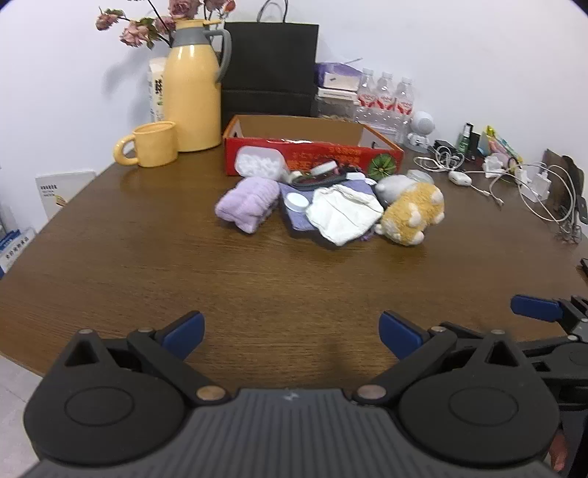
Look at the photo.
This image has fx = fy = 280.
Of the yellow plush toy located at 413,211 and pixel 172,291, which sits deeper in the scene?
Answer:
The yellow plush toy located at 413,211.
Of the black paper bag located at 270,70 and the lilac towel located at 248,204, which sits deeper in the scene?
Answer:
The black paper bag.
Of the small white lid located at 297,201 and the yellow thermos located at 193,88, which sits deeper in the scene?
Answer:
The yellow thermos.
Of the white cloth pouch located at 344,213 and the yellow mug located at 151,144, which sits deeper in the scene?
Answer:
The yellow mug.
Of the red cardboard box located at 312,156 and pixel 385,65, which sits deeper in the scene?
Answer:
Pixel 385,65.
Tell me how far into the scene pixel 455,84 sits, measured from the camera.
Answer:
About 67.3 centimetres.
